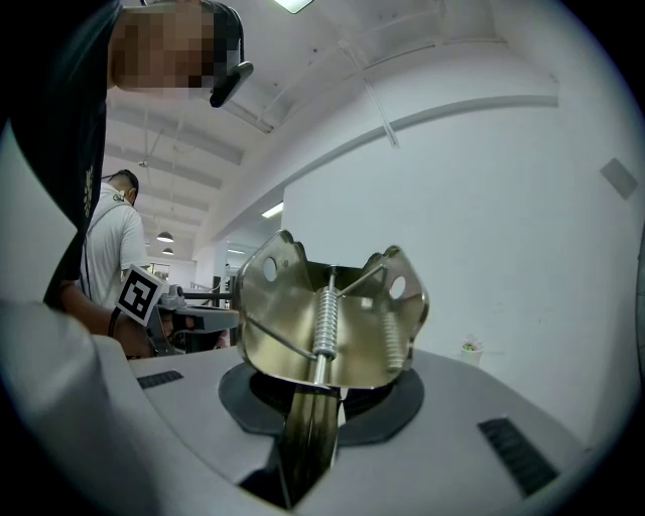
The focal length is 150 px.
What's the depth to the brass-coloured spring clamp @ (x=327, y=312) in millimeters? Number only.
100
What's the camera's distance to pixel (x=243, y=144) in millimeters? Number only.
2281
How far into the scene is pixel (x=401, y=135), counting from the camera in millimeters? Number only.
705
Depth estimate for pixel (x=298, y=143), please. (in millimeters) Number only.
1292
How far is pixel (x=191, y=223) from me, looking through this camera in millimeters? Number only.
4739
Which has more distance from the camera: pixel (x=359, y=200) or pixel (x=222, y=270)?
pixel (x=222, y=270)
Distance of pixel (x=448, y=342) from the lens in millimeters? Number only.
462
